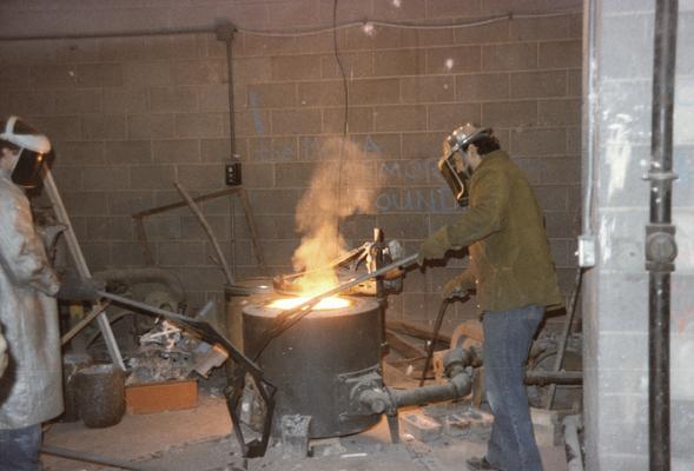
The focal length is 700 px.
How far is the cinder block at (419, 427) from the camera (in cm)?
485.9
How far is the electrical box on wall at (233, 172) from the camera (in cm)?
690.2
